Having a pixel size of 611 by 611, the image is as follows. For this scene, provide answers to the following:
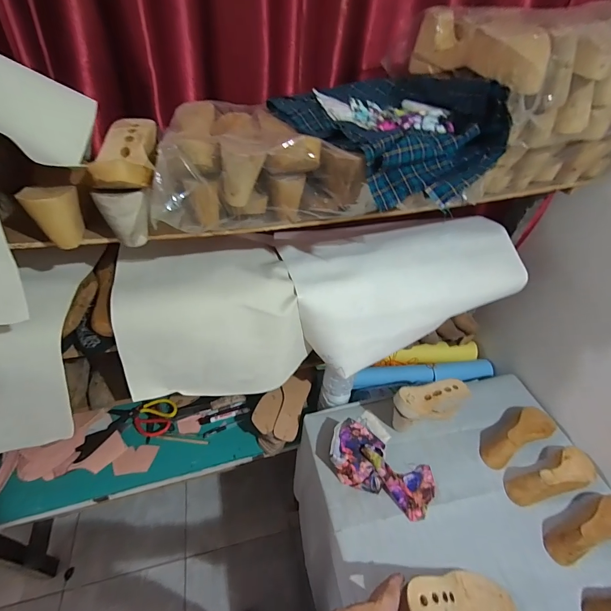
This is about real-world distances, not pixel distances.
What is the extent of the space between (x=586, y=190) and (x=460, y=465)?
77.0cm

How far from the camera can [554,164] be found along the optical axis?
2.243ft

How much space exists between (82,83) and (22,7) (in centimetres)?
13.9

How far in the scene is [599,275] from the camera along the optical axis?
860mm

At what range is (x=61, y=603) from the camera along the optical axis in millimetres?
1192

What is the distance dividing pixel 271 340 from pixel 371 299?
0.24m

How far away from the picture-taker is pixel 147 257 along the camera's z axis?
0.69 m

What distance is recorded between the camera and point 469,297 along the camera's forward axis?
2.874 ft

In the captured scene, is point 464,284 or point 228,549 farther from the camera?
point 228,549

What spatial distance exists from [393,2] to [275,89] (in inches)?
12.00

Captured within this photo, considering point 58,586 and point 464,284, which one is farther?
point 58,586

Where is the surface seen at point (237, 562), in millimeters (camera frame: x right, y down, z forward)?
(-275, 1035, 1331)

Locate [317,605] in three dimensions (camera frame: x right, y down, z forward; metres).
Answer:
(0.034, 0.839, 0.925)

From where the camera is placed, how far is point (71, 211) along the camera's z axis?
43.8 cm

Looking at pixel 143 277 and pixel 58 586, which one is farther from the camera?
pixel 58 586

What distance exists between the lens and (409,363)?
1198 millimetres

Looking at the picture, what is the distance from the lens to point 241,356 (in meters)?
0.69

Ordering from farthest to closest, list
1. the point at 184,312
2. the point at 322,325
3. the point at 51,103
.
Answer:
the point at 322,325 > the point at 184,312 > the point at 51,103

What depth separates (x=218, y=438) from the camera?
965mm

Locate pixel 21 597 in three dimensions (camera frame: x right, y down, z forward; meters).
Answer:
(-1.001, 1.028, 1.164)

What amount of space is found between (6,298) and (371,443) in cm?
73.4

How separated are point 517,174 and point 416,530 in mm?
787

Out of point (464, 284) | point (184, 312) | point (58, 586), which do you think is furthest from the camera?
point (58, 586)
